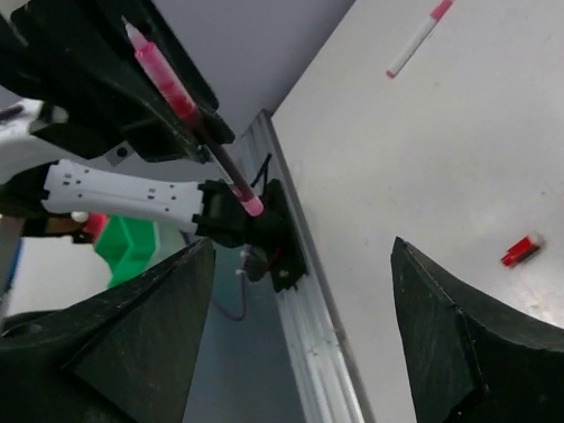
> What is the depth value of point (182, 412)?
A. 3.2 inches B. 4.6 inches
B. 4.6 inches
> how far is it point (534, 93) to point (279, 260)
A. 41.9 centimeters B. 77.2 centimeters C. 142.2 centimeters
A. 41.9 centimeters
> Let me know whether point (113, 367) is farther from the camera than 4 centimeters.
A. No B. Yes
B. Yes
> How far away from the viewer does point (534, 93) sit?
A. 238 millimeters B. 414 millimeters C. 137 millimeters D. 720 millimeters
B. 414 millimeters
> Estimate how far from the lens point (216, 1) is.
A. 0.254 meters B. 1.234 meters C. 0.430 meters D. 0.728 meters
D. 0.728 meters
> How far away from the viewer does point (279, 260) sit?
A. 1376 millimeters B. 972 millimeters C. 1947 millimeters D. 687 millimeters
D. 687 millimeters
